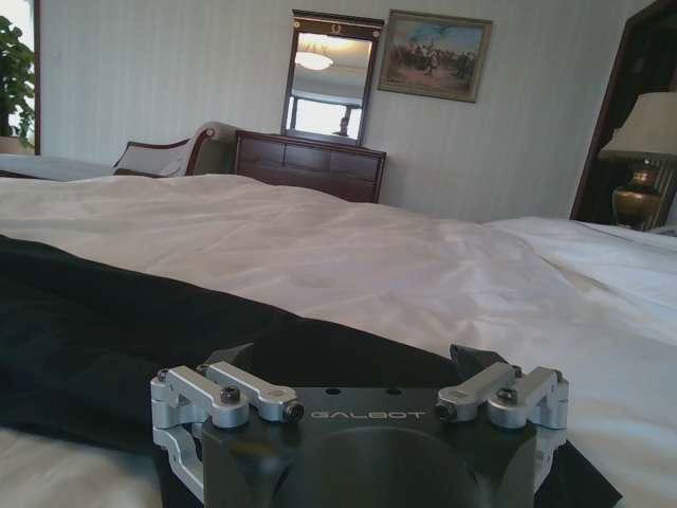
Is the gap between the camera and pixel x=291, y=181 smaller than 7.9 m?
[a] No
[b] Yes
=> b
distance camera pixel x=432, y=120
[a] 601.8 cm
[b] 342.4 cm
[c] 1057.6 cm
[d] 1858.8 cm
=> b
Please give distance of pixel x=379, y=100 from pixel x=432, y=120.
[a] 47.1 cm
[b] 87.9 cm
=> a
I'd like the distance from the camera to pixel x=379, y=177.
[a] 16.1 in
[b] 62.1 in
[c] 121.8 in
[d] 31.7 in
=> c
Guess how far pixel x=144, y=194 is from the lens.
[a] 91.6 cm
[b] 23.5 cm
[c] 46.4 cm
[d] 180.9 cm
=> a
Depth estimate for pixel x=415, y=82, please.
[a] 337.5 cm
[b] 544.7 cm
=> a
